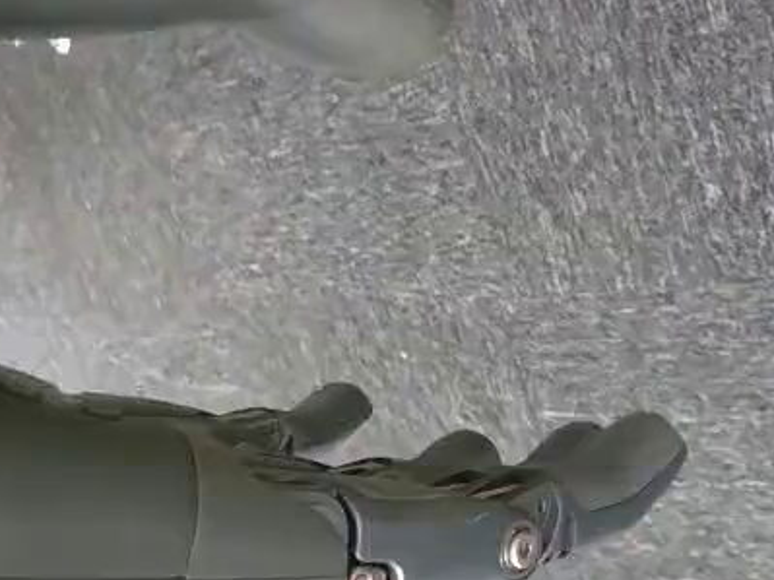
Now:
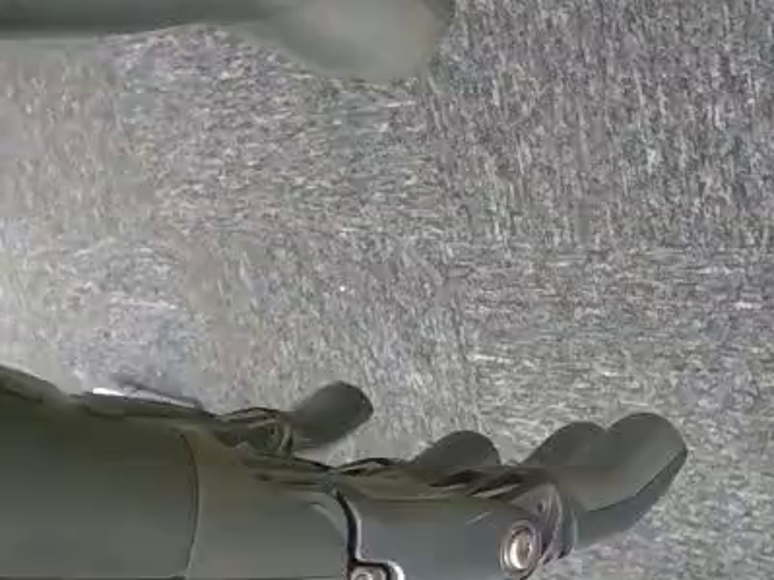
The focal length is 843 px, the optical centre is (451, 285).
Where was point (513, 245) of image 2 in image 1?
[574, 295]
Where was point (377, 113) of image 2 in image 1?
[426, 176]
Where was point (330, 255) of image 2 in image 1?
[390, 322]
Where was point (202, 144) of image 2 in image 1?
[256, 223]
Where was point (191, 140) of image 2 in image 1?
[245, 221]
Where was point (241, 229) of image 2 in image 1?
[300, 305]
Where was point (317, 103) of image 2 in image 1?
[366, 172]
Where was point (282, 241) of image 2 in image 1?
[341, 313]
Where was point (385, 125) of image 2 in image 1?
[435, 186]
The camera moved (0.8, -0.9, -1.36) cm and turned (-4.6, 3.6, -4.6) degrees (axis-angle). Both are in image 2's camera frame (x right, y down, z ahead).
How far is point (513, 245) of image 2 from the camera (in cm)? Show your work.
Match in image 1: (574, 295)
Lens distortion: small
Without the rotation = (574, 295) rotated by (4.6, -3.6, 4.6) degrees = (522, 235)
Shift in y = 235 - 245 = -10 px
Pixels from centre = 235 - 285 = -50 px
Depth = (focal length * move down - pixels from centre * move ahead) / shift = (843 * (-0.9) - (-50) * (-1.36)) / (-10) = (-758.7 - 68) / (-10) = -826.7 / (-10) = 82.7 cm
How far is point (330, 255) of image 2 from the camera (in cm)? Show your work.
Match in image 1: (390, 322)
Lens distortion: small
Without the rotation = (390, 322) rotated by (4.6, -3.6, 4.6) degrees = (336, 247)
Shift in y = 247 - 255 = -8 px, too small to triangulate
Depth ≈ 100.8 cm
